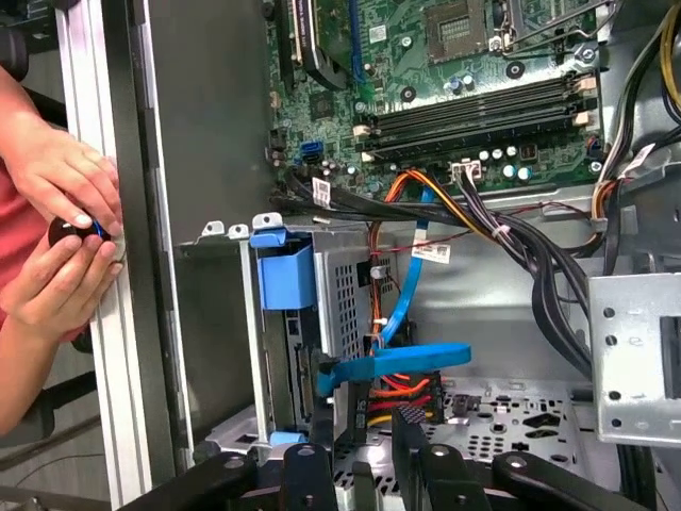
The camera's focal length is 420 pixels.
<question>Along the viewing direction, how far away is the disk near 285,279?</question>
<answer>20.8 cm.</answer>
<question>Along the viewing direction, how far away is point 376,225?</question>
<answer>28.0 cm.</answer>
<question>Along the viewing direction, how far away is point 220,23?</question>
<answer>30.1 cm.</answer>
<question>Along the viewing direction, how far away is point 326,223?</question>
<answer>30.0 cm.</answer>
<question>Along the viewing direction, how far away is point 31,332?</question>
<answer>48.8 cm.</answer>
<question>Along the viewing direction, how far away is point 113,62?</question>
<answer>22.3 cm.</answer>
